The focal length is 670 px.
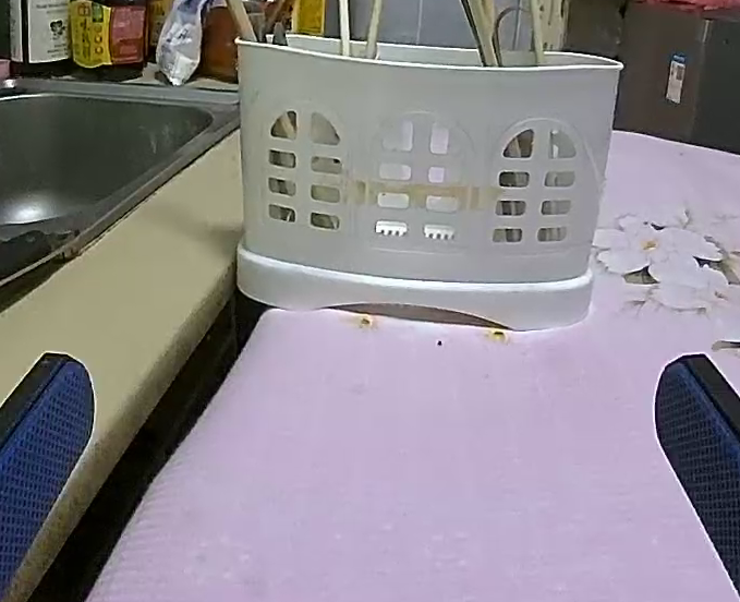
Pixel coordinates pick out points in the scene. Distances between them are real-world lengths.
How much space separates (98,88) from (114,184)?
0.11 meters

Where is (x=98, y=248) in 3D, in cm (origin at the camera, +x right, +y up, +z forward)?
(-15.2, 2.5, 35.3)

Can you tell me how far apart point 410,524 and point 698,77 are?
4.066 ft

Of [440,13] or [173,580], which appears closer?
[173,580]

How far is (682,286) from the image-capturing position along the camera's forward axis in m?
0.36

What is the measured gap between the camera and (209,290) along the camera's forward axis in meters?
0.33

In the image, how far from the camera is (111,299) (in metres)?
0.31

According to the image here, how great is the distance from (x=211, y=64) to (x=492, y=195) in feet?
1.88

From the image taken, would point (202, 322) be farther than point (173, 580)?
Yes

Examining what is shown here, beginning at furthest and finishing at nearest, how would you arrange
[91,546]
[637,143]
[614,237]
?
[637,143]
[614,237]
[91,546]

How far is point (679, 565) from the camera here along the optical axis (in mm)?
188

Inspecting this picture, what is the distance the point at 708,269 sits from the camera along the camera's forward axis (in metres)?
0.39

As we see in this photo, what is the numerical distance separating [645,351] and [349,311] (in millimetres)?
145

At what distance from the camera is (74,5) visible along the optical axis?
689 millimetres

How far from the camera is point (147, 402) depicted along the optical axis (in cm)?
26.3

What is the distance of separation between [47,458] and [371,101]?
222 mm

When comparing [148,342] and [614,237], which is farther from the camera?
[614,237]

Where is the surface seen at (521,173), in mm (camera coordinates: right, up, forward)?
(68, 56, 292)

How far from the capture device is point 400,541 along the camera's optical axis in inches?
7.91

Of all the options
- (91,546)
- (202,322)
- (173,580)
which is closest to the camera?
(173,580)

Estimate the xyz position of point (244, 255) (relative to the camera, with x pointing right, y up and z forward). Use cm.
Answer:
(-6.5, 2.2, 34.1)

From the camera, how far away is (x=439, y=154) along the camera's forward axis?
0.943 ft

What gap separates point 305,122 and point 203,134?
28.7cm
